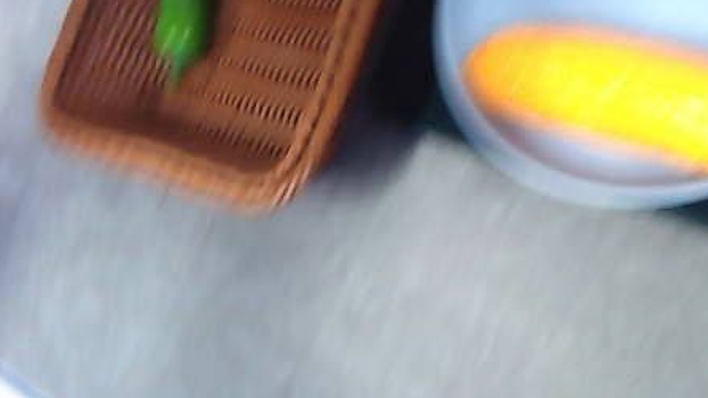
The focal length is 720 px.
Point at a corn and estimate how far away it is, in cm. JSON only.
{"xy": [689, 109], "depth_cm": 28.6}
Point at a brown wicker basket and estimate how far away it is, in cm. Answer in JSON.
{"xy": [244, 129], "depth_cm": 41.8}
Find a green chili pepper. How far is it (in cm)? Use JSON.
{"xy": [188, 8], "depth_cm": 41.5}
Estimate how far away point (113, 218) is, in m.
0.460
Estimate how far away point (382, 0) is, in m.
0.362
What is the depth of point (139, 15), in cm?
43.8
